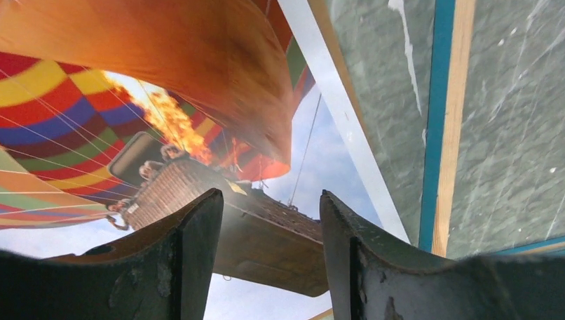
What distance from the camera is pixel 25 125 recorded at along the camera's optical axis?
0.191 meters

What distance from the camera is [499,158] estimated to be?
10.42 inches

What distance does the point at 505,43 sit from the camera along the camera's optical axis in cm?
22.1

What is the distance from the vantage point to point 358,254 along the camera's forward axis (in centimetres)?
7.7

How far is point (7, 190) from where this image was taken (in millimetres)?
208

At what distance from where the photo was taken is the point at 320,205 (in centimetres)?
15.5

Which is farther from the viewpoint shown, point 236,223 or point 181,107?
point 236,223

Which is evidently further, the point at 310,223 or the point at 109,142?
the point at 310,223

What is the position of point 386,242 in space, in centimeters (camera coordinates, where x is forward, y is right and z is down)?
(8.4, 2.9, 2.3)

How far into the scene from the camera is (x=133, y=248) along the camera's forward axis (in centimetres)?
7.7

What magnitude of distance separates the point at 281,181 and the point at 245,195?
0.030 meters

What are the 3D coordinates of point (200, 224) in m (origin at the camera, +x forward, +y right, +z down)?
(0.108, -0.029, 0.023)

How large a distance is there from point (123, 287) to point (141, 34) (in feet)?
0.545

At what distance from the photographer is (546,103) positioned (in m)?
0.248

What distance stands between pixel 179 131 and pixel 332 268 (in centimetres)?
14.4

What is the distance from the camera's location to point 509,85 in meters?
0.236

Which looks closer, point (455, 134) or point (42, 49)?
point (42, 49)

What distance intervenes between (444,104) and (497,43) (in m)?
0.056

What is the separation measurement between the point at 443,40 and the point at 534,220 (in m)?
0.226

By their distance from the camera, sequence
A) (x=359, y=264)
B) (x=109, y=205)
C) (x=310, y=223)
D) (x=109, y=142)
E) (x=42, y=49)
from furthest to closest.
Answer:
(x=310, y=223), (x=109, y=205), (x=109, y=142), (x=42, y=49), (x=359, y=264)

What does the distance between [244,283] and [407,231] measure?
0.520 ft

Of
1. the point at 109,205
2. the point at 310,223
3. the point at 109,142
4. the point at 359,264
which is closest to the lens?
the point at 359,264

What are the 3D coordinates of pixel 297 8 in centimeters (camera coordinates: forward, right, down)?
(18.5, 0.9, -9.3)
